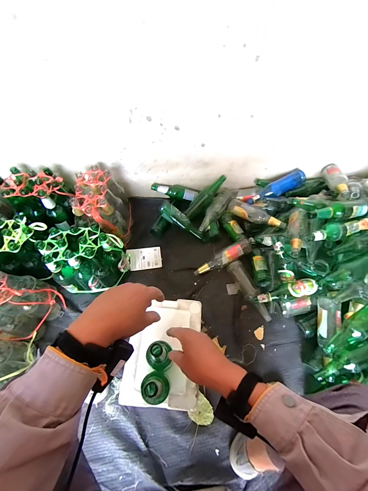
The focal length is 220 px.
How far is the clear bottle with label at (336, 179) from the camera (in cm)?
93.1
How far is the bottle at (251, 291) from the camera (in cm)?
90.4
